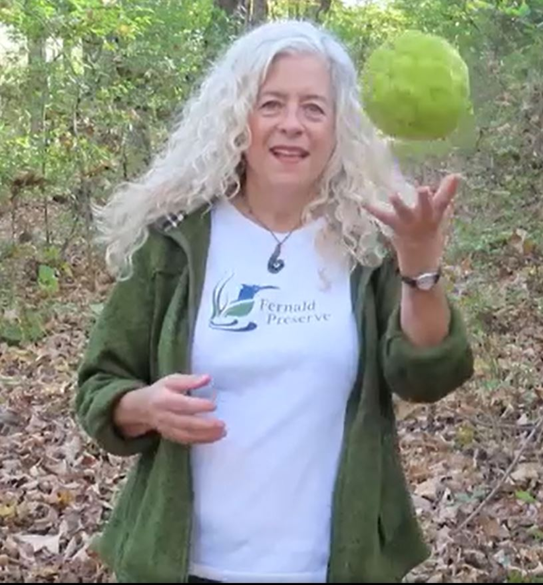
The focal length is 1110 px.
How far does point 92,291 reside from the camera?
371 inches

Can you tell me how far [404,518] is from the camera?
236cm

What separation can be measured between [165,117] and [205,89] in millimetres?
7810

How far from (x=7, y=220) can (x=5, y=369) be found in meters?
3.06

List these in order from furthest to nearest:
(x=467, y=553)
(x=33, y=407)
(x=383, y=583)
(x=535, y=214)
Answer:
(x=535, y=214)
(x=33, y=407)
(x=467, y=553)
(x=383, y=583)

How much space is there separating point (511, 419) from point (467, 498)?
909 millimetres

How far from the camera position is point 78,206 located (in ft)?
33.3

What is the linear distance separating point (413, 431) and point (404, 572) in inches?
143

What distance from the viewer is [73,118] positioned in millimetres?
10000

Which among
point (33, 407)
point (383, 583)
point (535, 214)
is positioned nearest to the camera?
point (383, 583)

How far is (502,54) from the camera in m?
8.39

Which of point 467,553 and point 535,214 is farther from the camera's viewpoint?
point 535,214

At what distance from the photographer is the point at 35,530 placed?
5.09 metres

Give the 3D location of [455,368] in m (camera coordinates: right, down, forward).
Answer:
(0.37, 0.15, 2.21)

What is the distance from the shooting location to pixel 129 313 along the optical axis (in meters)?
2.41

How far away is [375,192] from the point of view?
247 centimetres

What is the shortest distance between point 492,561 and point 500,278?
158 inches

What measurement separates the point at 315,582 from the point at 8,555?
2.85 m

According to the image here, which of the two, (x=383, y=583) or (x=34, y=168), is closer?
(x=383, y=583)

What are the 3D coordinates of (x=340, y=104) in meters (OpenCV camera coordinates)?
(0.15, -0.40, 2.36)

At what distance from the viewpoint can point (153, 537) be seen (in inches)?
90.2

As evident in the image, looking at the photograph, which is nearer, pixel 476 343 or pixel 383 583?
pixel 383 583

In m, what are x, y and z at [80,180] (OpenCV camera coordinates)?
(-1.71, -1.00, 9.95)
